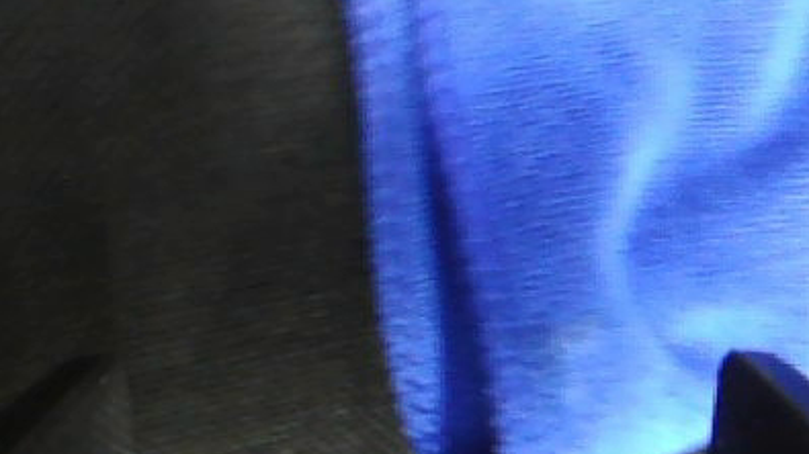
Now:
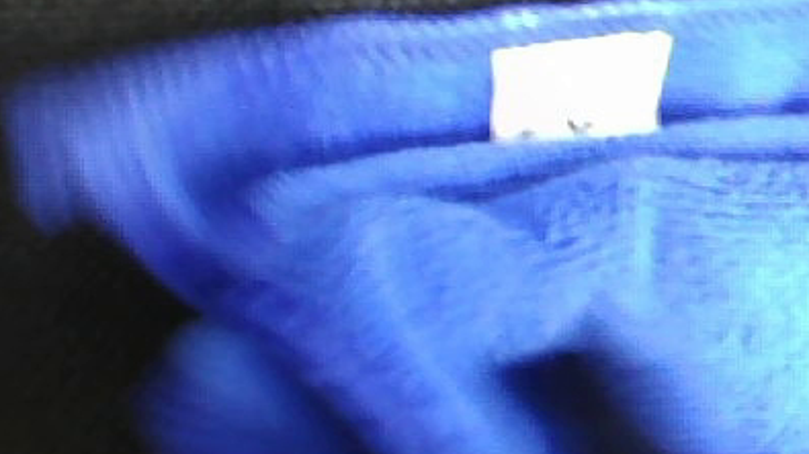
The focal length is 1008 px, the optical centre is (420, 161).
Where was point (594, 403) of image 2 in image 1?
on the gripper
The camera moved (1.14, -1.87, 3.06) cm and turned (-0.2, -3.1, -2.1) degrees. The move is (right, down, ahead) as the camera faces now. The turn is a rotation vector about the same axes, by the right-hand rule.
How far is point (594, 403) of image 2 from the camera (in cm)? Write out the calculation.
Match in image 1: it moves with the camera, so can't triangulate
Estimated depth ≈ 10.4 cm
